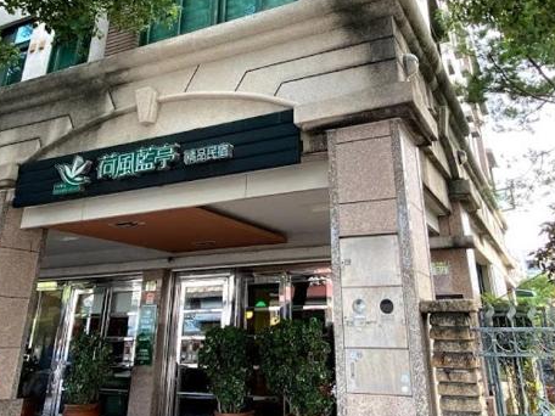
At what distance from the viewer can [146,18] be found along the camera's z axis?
26.8 ft

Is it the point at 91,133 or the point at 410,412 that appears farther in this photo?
the point at 91,133

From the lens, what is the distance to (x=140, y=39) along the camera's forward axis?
9.03m

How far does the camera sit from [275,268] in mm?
11223

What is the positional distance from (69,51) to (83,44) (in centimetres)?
52

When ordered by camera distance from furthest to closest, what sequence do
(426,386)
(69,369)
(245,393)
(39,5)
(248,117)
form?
(69,369) → (245,393) → (39,5) → (248,117) → (426,386)

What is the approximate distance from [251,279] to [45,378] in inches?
230

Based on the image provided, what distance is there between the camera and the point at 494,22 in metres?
8.12

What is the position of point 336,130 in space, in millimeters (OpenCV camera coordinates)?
(684, -920, 6223)

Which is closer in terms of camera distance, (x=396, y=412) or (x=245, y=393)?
(x=396, y=412)

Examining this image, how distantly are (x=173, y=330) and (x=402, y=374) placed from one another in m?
7.45

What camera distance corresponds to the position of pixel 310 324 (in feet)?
31.0

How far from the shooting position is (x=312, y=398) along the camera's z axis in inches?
364

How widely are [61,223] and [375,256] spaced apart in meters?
5.21

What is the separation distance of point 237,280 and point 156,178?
4.63 meters

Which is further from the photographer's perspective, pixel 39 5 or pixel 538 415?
pixel 39 5

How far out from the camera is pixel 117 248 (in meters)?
12.0

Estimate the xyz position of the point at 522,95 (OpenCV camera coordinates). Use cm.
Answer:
(506, -235, 1088)

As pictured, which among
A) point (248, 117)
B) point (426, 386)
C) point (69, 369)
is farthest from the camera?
point (69, 369)

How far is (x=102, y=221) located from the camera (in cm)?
872

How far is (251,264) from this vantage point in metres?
11.2

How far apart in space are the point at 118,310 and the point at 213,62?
287 inches

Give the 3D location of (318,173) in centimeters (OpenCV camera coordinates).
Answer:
(50, -46, 671)
